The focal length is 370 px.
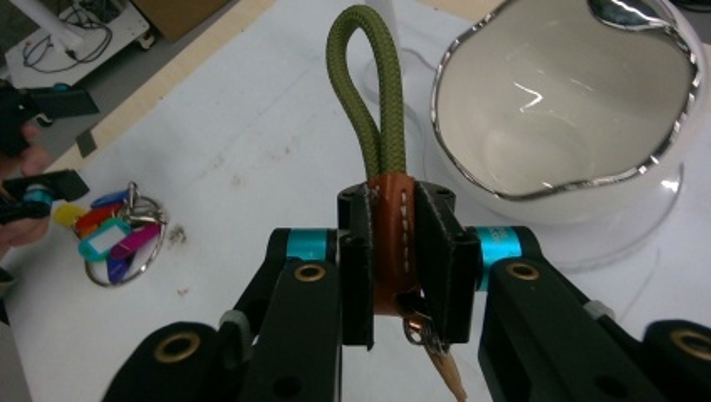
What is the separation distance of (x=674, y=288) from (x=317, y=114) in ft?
0.97

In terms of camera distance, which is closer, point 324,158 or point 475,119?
point 475,119

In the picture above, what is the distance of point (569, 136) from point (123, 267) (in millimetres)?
384

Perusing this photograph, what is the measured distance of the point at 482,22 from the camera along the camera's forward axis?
0.22m

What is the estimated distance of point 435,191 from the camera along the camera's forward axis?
10.0cm

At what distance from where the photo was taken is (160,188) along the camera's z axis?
0.37 metres

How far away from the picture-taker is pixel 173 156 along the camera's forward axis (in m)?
0.38

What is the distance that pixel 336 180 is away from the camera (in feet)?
1.02

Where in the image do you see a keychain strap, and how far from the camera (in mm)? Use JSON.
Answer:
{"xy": [389, 226], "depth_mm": 98}

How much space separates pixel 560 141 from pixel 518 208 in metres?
0.10

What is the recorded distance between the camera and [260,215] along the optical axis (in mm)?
318

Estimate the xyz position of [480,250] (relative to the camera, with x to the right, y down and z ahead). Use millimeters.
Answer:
(27, 11, 79)

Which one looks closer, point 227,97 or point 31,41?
point 227,97

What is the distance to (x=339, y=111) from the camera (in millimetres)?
345

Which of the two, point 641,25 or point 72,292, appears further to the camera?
point 72,292

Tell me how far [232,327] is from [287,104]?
33.3cm

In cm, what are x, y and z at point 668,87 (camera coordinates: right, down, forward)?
(14.3, -5.1, 16.5)

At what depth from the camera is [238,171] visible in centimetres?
34.7
